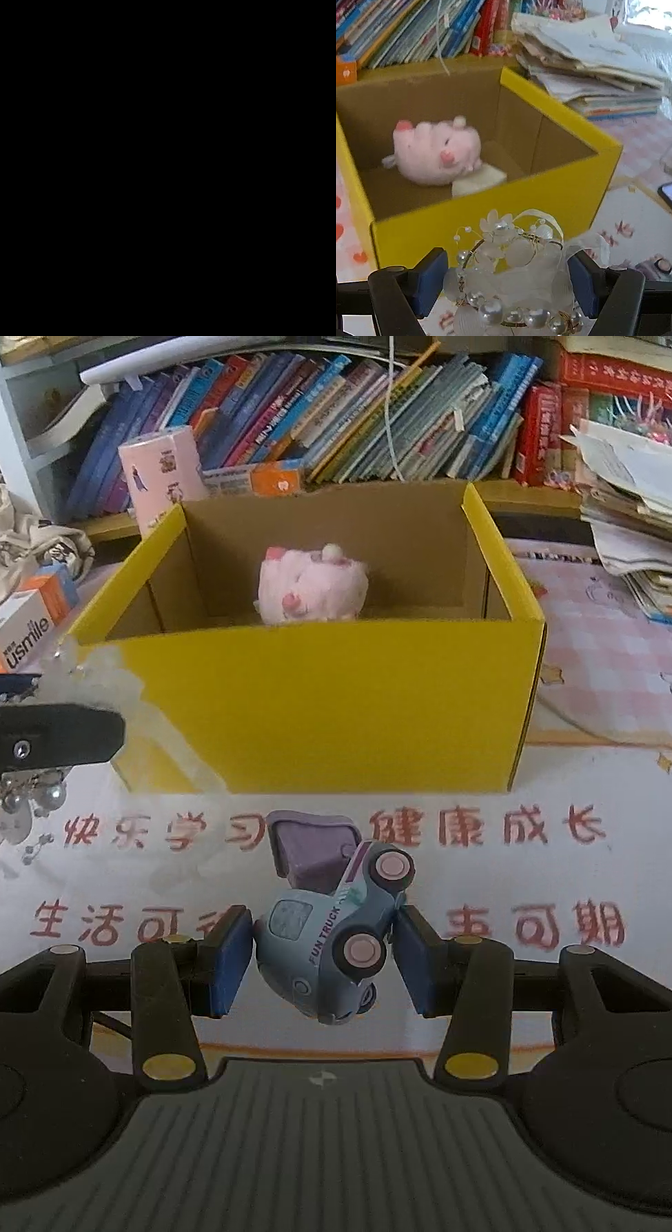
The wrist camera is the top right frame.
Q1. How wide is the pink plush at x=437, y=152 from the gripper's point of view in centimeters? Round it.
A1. 7

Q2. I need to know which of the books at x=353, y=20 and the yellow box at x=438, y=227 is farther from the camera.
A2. books

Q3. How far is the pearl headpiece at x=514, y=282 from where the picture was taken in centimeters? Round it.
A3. 13

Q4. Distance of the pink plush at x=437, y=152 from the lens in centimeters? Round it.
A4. 34

